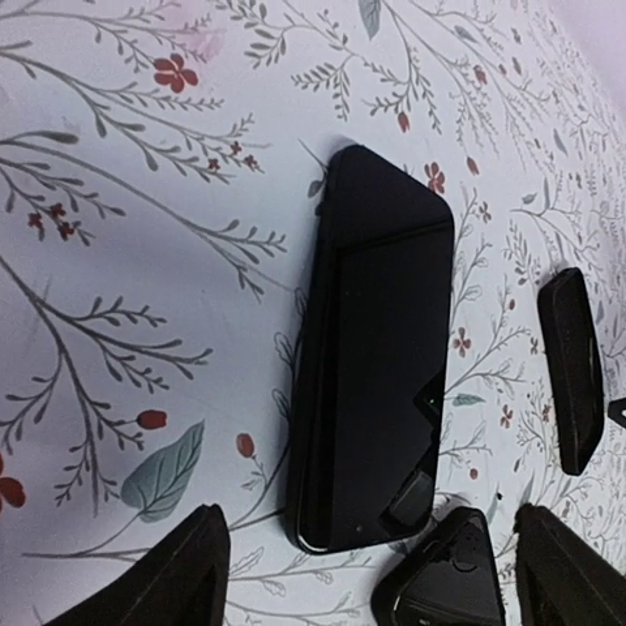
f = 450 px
Operator: How far would my fingertips travel in a straight line to get to the phone at pixel <376, 331> in millimetres? Answer in a sentence.
Robot: Distance from the claw tips to the phone at pixel <376, 331> is estimated at 78 mm.
